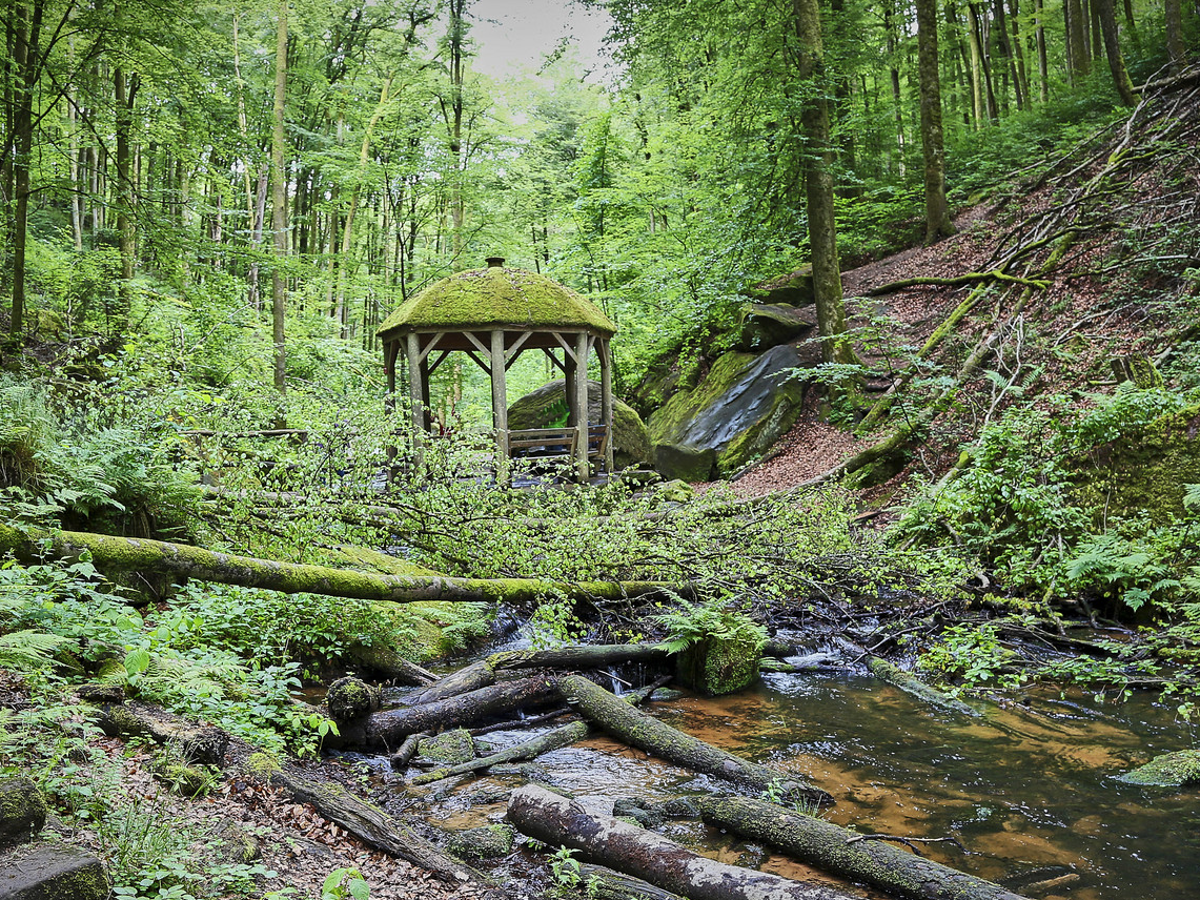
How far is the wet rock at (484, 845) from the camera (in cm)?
445.7
